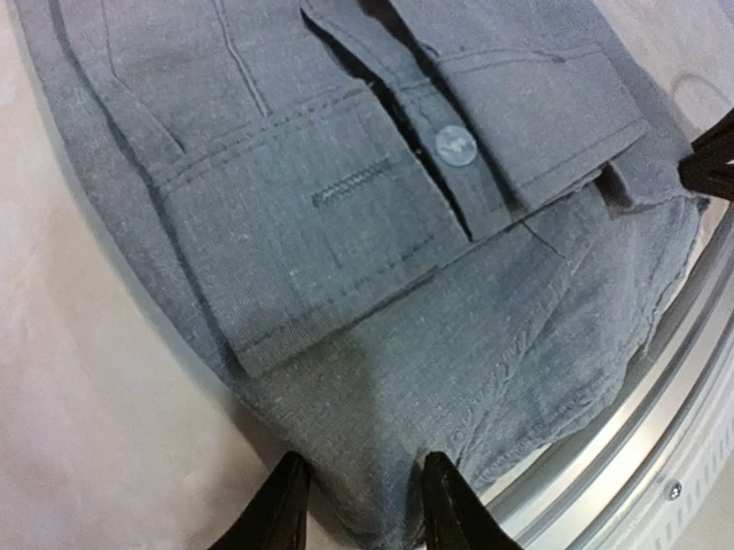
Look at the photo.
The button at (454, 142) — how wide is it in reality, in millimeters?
It's about 12 millimeters across.
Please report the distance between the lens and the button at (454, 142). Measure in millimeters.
Looks like 101 millimeters.
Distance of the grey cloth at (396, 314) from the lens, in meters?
0.096 meters from the camera.
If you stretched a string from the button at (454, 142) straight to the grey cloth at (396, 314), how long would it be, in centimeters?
Somewhere around 4.9 centimeters.
